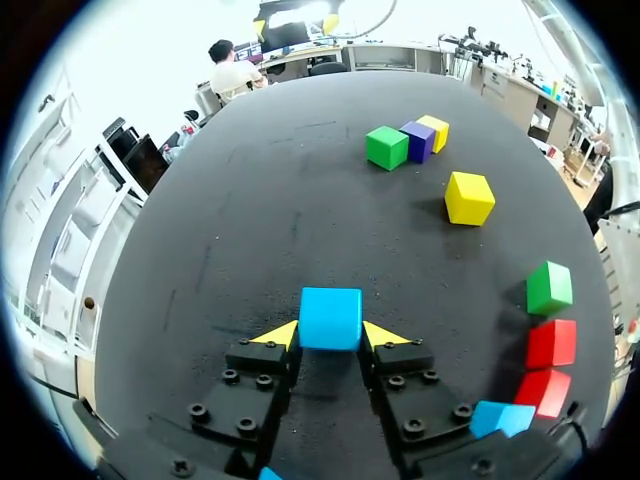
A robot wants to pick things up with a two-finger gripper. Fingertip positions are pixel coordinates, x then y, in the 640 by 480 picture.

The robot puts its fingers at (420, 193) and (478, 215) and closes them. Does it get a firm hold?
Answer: No

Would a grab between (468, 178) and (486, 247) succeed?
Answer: Yes

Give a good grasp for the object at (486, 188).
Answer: [[439, 181], [488, 234]]

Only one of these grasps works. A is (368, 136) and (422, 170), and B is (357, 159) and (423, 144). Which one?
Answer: A

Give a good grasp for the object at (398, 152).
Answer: [[359, 145], [437, 162]]

